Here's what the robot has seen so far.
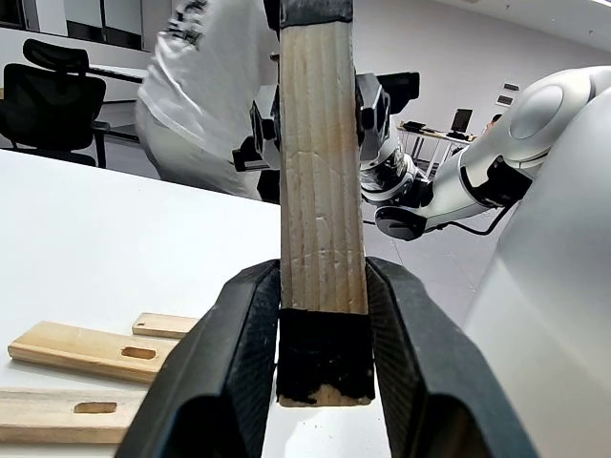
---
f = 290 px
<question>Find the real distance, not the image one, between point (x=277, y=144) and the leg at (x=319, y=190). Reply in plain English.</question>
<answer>The Euclidean distance from point (x=277, y=144) to the leg at (x=319, y=190) measures 4 cm.</answer>
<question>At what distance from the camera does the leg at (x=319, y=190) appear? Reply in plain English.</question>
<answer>From the viewpoint of this photo, the leg at (x=319, y=190) is 10 cm away.</answer>
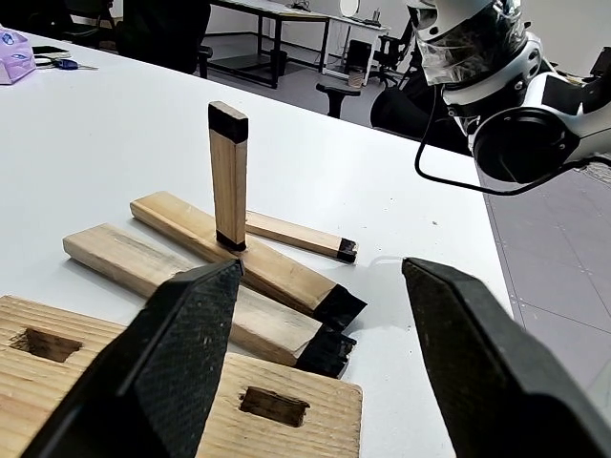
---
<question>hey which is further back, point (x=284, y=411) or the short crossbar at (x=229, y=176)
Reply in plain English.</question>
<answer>Given point (x=284, y=411) and the short crossbar at (x=229, y=176), the farther one from the lens is the short crossbar at (x=229, y=176).</answer>
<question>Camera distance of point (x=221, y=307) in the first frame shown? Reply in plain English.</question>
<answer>Along the camera's viewing axis, point (x=221, y=307) in the first frame shown is 7 cm out.</answer>
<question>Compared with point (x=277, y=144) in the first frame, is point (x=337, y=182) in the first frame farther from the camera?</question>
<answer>no</answer>
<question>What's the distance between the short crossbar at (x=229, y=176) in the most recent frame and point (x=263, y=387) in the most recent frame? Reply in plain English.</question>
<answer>A straight line from the short crossbar at (x=229, y=176) in the most recent frame to point (x=263, y=387) in the most recent frame would be 14 cm long.</answer>
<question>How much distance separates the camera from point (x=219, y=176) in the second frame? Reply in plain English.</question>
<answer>The picture puts point (x=219, y=176) in the second frame at a depth of 21 cm.</answer>
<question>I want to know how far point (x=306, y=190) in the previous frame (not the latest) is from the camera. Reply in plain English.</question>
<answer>The camera is separated from point (x=306, y=190) in the previous frame (not the latest) by 10 cm.</answer>
